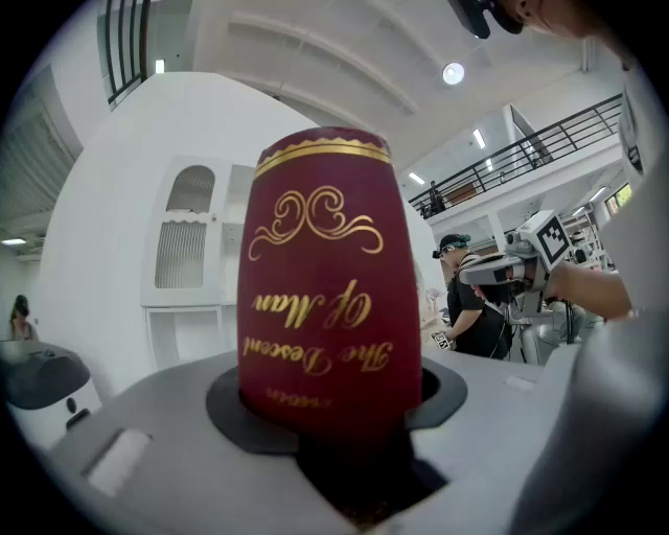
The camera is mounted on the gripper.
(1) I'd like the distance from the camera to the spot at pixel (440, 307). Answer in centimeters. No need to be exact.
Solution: 156
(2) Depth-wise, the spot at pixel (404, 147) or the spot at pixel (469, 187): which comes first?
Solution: spot at pixel (469, 187)
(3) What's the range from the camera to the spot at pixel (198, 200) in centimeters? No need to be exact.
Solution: 48
